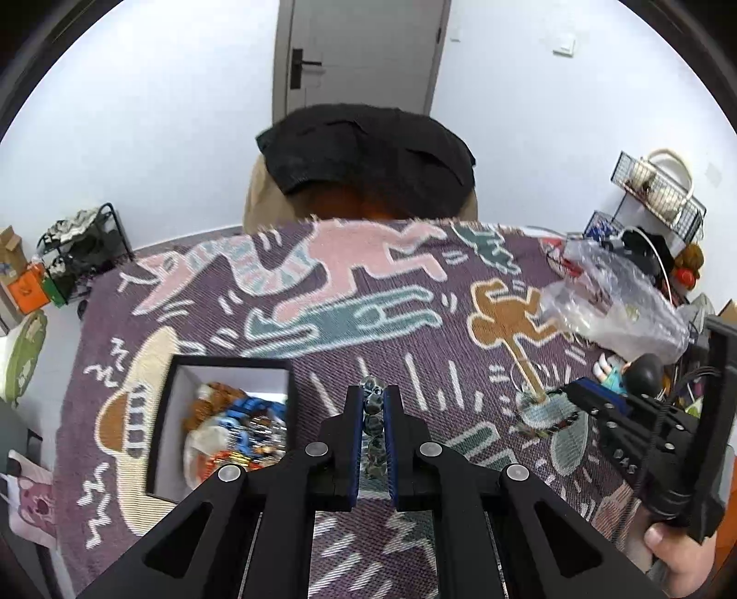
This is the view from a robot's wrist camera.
Relative to the camera, the spot at pixel 139,261 sits at a depth of 30 cm.
The depth of the spot at pixel 161,196 is 116 cm.
Going straight from the spot at pixel 268,425 to the spot at pixel 139,261 covers 32 cm.
The camera depth at the spot at pixel 329,133 is 46 cm.
